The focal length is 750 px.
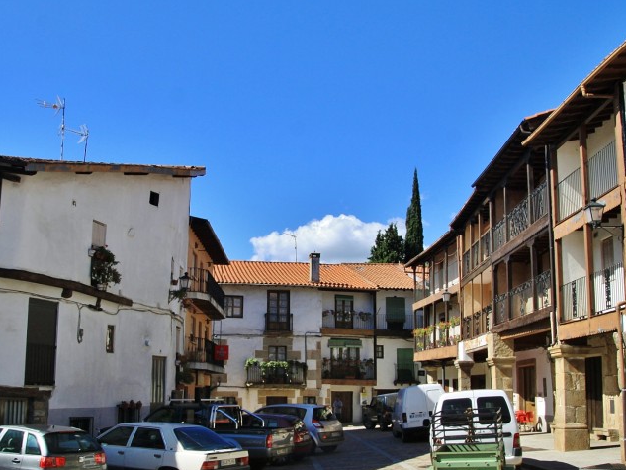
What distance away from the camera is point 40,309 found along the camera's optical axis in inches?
737

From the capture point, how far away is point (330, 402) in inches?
1808

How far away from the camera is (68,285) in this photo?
765 inches

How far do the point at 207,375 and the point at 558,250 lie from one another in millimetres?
21516

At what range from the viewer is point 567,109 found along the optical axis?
19.3m

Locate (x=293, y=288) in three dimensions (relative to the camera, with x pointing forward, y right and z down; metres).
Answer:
(46.75, -1.25, 3.34)

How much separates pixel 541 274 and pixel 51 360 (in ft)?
47.3

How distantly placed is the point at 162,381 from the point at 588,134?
15.5 m

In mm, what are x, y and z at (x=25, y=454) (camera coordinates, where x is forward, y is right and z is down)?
(12488, -4944, 3772)

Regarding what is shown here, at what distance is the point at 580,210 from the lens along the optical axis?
1930 centimetres

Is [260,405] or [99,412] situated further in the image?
[260,405]

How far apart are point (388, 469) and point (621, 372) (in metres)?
6.07

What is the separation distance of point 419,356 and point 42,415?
24.3 metres

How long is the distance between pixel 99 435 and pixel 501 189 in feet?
57.7

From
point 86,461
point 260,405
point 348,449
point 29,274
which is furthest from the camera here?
point 260,405

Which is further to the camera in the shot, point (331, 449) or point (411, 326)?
point (411, 326)

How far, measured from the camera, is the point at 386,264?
53.7m

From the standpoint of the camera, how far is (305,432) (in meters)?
21.5

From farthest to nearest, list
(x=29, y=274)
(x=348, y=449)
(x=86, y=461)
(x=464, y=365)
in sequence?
(x=464, y=365), (x=348, y=449), (x=29, y=274), (x=86, y=461)

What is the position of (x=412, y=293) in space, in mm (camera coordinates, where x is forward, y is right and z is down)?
(48592, 6377, 3767)

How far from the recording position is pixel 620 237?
19301 mm

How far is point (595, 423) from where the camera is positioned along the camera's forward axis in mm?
23818

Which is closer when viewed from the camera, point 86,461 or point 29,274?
point 86,461
